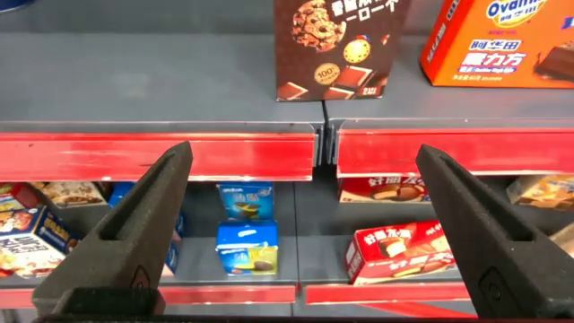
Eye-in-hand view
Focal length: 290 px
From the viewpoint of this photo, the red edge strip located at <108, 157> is 225 mm away.
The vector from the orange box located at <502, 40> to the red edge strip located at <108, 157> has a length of 309 mm.
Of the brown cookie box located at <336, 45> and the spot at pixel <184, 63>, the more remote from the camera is the spot at pixel <184, 63>.
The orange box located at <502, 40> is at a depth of 213 mm.
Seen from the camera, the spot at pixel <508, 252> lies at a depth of 73 mm.
